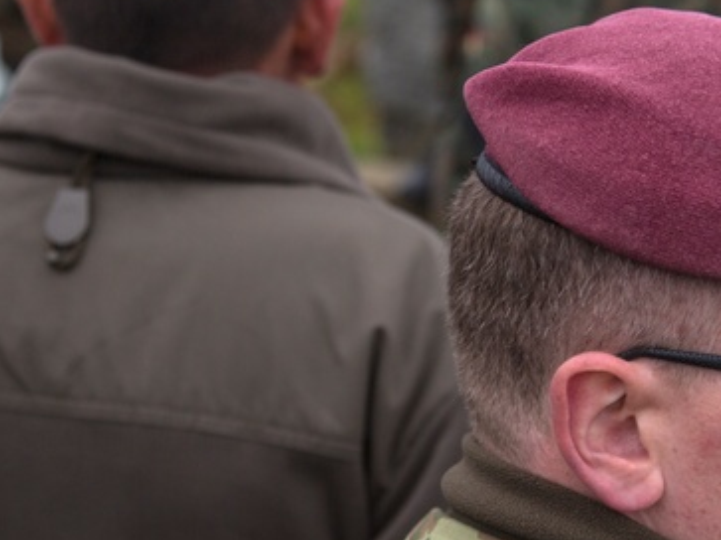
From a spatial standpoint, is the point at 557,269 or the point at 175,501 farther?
the point at 175,501

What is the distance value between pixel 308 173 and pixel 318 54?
188mm

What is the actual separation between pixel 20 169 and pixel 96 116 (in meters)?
0.12

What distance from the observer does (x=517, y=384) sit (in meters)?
1.31

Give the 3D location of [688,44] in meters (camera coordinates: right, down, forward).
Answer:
(0.21, -0.15, 1.28)

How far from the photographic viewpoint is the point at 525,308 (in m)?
1.30

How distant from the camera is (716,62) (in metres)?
1.26

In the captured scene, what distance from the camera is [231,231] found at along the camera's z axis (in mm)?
1992

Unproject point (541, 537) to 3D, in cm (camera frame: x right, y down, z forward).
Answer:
(11, 17, 124)

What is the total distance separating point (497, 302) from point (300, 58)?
93 centimetres

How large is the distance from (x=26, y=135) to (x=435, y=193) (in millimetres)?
2799

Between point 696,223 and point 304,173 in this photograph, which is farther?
point 304,173

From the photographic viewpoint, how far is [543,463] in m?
1.29

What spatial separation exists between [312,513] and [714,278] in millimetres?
770

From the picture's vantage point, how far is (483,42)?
3398mm

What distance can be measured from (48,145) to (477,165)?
0.83 m

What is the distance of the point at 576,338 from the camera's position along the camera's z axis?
1271 mm

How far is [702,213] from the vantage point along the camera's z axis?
48.1 inches

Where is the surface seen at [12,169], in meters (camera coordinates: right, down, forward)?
(-0.36, -0.10, 2.10)

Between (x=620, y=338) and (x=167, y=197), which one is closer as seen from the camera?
(x=620, y=338)

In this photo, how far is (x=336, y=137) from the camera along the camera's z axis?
2138 mm
